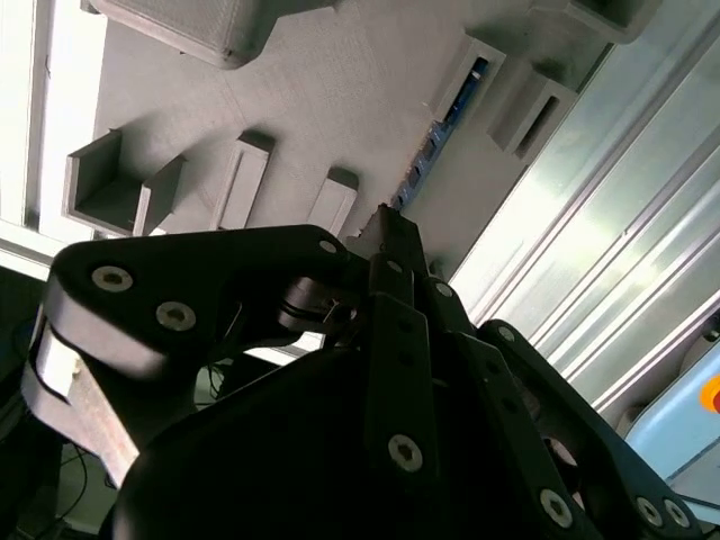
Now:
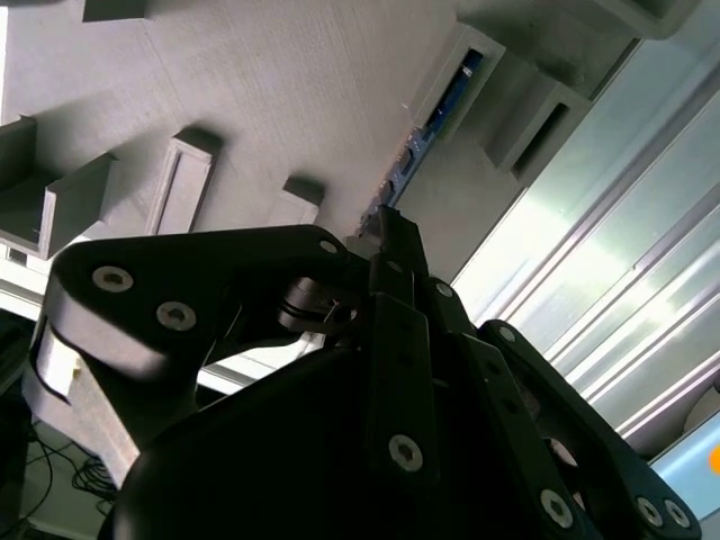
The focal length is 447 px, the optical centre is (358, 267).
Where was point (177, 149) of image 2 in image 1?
[240, 148]
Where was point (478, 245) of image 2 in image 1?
[490, 219]
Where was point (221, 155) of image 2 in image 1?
[273, 153]
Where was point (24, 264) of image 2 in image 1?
hidden
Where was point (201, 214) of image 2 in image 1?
[258, 202]
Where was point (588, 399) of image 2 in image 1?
[593, 353]
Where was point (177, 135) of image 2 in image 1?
[239, 137]
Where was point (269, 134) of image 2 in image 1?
[313, 133]
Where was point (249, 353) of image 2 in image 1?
hidden
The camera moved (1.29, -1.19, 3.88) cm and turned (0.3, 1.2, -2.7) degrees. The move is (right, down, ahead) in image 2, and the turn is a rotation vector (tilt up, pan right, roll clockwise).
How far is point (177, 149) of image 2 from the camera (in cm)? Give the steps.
In image 1: (240, 148)
Lens distortion: small
Corrected for the turn = (240, 148) rotated by (-0.3, -1.2, 2.7) degrees = (236, 144)
Shift in x = 236 - 177 = 59 px
Pixels from centre = 236 - 358 = -122 px
Depth = (focal length * move right - pixels from centre * move ahead) / shift = (447 * 1.29 - (-122) * 3.88) / 59 = (576.63 - (-473.36)) / 59 = 1049.99 / 59 = 17.8 cm
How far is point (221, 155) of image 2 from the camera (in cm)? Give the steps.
In image 1: (273, 153)
Lens distortion: small
Corrected for the turn = (273, 153) rotated by (-0.3, -1.2, 2.7) degrees = (269, 151)
Shift in x = 269 - 221 = 48 px
Pixels from centre = 269 - 358 = -89 px
Depth = (focal length * move right - pixels from centre * move ahead) / shift = (447 * 1.29 - (-89) * 3.88) / 48 = (576.63 - (-345.32)) / 48 = 921.95 / 48 = 19.2 cm
